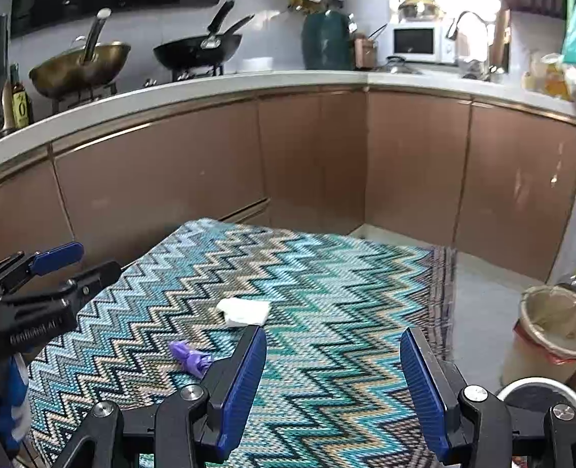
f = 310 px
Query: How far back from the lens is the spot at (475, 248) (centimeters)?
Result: 113.3 cm
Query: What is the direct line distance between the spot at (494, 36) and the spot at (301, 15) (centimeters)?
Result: 106.4 cm
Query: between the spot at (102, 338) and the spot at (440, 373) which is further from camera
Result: the spot at (102, 338)
